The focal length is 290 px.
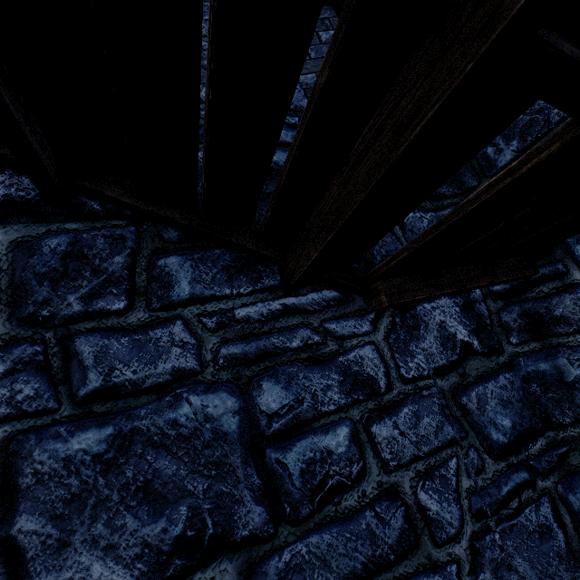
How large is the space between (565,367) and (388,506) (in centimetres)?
184

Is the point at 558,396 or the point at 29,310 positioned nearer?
the point at 29,310

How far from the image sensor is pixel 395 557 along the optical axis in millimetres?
1604

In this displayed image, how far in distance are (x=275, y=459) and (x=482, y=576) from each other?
143 cm

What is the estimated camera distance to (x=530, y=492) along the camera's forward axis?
2.00 metres

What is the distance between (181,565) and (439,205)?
3.20m

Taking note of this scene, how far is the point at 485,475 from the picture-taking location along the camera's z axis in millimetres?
1943

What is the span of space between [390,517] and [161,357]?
159cm

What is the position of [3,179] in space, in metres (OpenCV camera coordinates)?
(-1.68, -0.64, 1.70)

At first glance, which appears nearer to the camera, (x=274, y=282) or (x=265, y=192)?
(x=274, y=282)

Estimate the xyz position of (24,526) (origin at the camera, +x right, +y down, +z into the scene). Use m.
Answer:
(-1.12, 1.00, 1.22)

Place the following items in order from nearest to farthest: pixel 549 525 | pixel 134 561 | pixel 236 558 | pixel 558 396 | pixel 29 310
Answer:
pixel 134 561 < pixel 236 558 < pixel 29 310 < pixel 549 525 < pixel 558 396

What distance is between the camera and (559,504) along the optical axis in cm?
204

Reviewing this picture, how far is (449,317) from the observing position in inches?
92.4

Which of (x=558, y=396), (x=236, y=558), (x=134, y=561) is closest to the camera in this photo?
(x=134, y=561)

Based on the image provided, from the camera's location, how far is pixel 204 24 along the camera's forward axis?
273cm

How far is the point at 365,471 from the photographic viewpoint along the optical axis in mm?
1720

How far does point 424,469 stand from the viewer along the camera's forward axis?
1832mm

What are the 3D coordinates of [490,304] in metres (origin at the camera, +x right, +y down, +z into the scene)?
(1.74, 0.12, 2.52)

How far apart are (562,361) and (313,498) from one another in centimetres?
225

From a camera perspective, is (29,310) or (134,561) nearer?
(134,561)

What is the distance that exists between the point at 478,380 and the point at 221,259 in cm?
210

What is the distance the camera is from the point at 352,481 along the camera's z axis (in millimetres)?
1677
